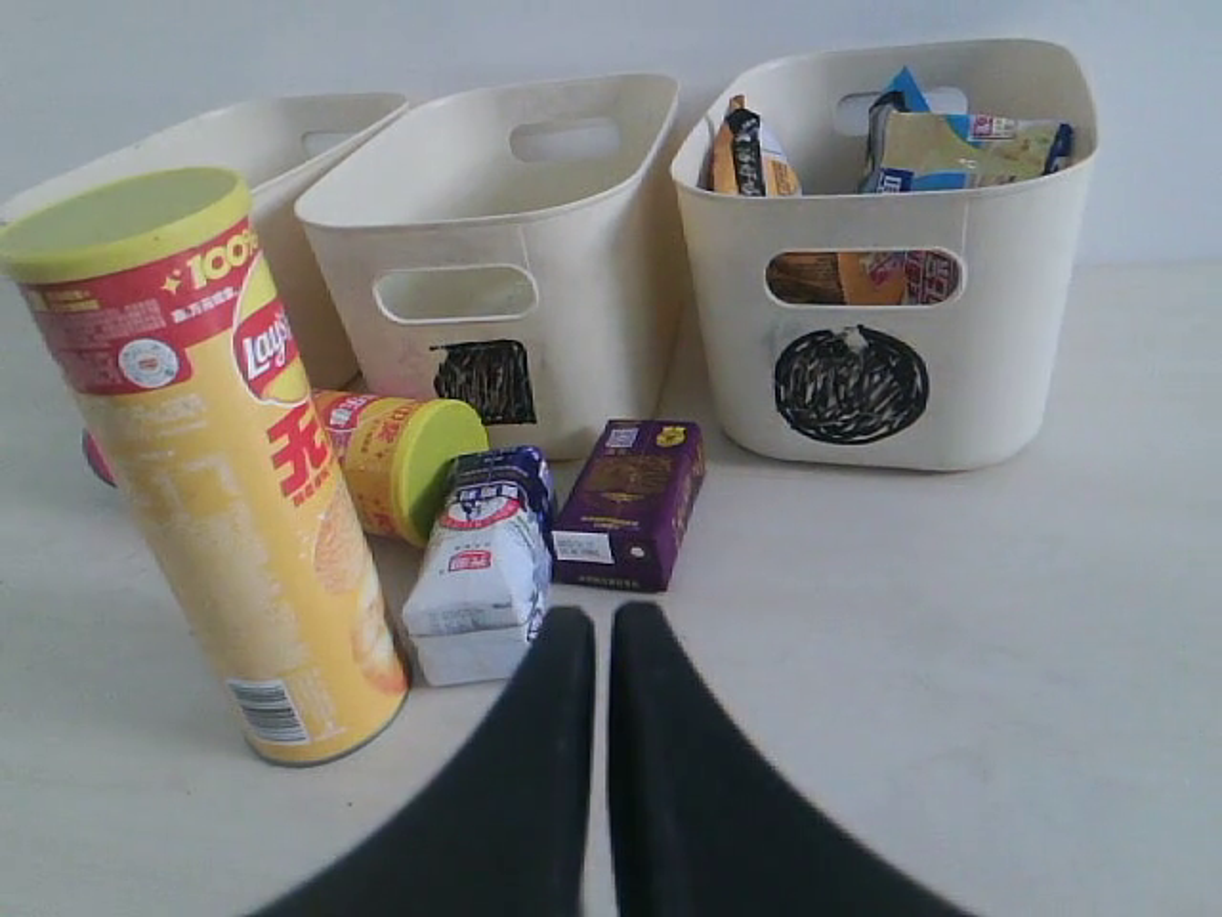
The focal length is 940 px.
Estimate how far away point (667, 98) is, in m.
0.577
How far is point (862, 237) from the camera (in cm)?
37.9
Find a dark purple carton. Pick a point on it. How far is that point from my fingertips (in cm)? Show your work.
Where the fingertips would meet: pixel (603, 667), depth: about 12.0 cm
Dark purple carton: pixel (621, 524), depth: about 40.0 cm
Forward = object depth - fingertip depth = 40.0 - 12.0 = 28.0 cm
Right of the fingertips: about 0.6 cm
Down from the fingertips: about 1.4 cm
Distance = sqrt(forward^2 + right^2 + down^2) = sqrt(28.0^2 + 0.6^2 + 1.4^2) = 28.0 cm
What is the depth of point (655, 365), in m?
0.527
